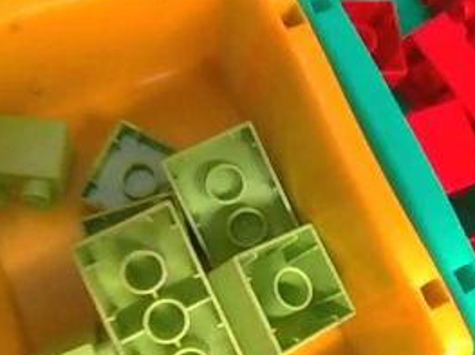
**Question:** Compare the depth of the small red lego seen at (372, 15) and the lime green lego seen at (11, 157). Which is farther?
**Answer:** small red lego

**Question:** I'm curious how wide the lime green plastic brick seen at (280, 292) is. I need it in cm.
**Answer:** 3.6

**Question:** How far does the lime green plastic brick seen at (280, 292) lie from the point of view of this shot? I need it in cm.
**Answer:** 21.7

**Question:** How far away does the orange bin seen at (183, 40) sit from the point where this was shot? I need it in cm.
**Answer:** 24.1

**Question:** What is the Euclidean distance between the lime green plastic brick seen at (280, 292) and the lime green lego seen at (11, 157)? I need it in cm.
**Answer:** 9.3

